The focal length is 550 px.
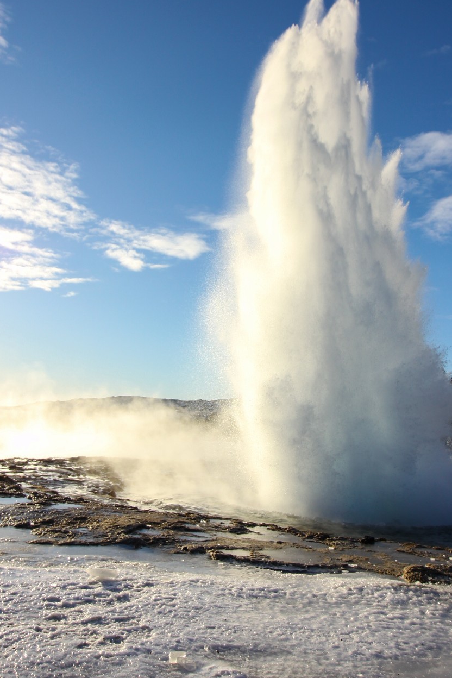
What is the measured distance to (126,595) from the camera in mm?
6816

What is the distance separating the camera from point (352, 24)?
1739cm

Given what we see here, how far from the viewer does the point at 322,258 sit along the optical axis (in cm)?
1486

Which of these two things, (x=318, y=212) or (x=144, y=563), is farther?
(x=318, y=212)

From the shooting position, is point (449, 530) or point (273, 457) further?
point (273, 457)

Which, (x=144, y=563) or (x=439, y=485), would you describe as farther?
(x=439, y=485)

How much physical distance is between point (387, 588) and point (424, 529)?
5746mm

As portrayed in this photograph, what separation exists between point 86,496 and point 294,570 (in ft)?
31.1

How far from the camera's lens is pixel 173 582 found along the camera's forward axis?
7534 millimetres

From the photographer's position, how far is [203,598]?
6.84 metres

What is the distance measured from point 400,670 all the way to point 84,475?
19.4 metres

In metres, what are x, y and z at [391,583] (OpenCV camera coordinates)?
(2.28, 3.30, 7.83)

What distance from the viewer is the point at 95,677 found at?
4.68m

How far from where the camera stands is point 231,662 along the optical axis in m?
5.13

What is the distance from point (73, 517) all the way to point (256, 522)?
406 centimetres

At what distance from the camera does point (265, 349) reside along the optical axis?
15178 mm

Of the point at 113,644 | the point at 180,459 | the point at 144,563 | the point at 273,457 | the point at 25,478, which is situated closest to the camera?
the point at 113,644

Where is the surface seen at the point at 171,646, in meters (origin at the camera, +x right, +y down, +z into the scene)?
(-0.48, 2.78, 5.37)

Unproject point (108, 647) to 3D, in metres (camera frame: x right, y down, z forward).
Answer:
(-1.03, 2.72, 5.27)

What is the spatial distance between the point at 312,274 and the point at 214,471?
1121 cm

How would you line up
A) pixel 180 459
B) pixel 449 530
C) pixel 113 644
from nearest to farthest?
pixel 113 644 < pixel 449 530 < pixel 180 459

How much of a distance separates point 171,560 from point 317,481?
591 cm

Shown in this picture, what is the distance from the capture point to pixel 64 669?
4.78 m
